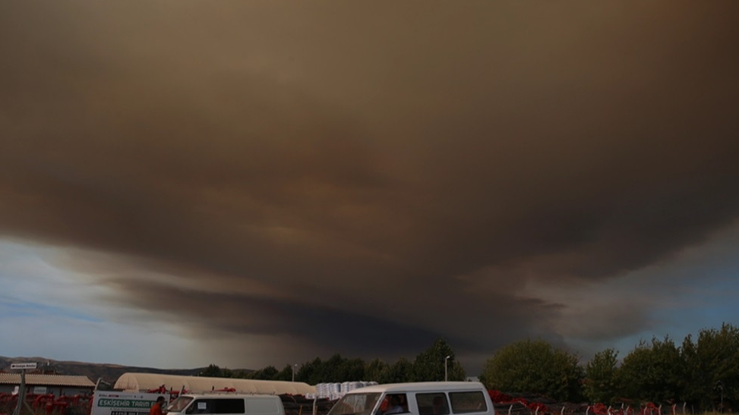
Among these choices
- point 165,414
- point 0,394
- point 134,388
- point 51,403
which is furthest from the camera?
point 134,388

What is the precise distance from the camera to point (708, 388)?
2809 inches

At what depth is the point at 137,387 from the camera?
223 ft

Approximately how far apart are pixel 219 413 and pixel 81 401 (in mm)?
12152

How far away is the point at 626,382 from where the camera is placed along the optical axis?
73.1m

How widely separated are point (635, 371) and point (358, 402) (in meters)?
63.8

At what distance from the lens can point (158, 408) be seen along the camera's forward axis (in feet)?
71.0

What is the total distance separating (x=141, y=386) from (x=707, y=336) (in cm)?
6434

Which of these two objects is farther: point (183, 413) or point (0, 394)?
point (0, 394)

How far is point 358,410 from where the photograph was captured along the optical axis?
17.9 meters

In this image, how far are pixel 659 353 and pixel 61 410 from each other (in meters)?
63.8

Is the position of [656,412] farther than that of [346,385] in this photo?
No

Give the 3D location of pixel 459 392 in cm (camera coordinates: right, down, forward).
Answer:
(276, 567, 1948)

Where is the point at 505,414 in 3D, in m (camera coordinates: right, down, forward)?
(9.24, 14.05, 43.01)

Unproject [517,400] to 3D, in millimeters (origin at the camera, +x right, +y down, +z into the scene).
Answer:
(12782, 16606, 54547)

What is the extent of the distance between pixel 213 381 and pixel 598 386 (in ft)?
153

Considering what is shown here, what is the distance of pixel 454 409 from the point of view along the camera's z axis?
1915 centimetres

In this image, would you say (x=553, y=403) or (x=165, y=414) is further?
(x=553, y=403)

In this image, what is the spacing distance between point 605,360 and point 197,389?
1917 inches

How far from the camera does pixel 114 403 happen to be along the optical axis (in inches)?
1135

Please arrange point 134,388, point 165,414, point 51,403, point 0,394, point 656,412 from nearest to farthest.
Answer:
1. point 165,414
2. point 51,403
3. point 0,394
4. point 656,412
5. point 134,388

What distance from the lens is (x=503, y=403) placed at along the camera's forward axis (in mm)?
43782

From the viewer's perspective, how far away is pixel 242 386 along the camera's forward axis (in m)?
77.3
